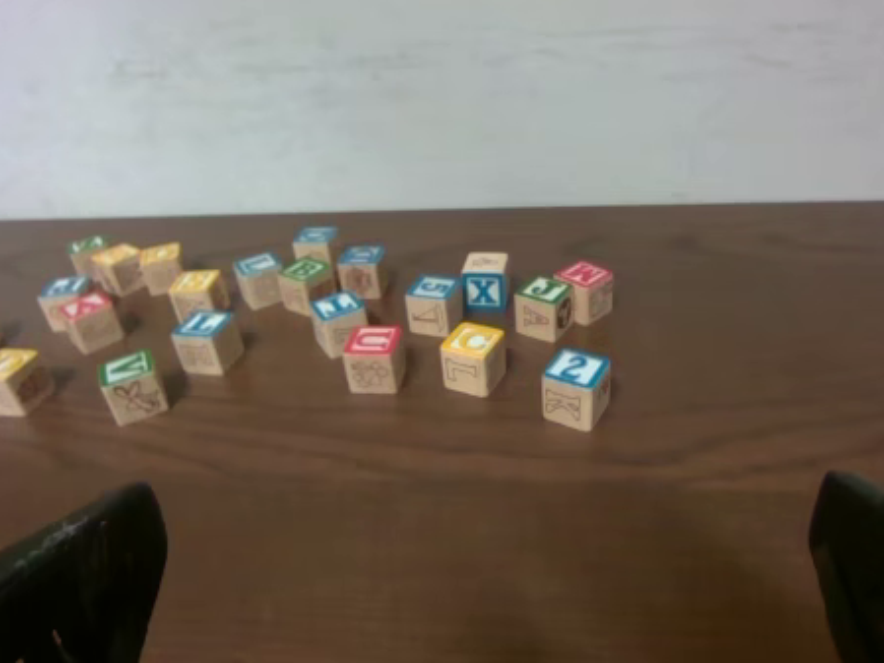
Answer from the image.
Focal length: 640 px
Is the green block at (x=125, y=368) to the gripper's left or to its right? left
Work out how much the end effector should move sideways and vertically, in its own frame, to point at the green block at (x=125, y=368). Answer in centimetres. left by 21.0 centimetres and down by 12.0 centimetres
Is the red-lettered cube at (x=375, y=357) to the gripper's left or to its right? left
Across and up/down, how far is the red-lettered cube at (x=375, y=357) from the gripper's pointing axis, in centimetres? left by 6.1 centimetres and down by 11.1 centimetres
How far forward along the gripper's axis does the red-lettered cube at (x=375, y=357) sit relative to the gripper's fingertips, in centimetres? 25.5 centimetres
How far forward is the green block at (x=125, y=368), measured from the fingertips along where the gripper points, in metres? 0.255 metres
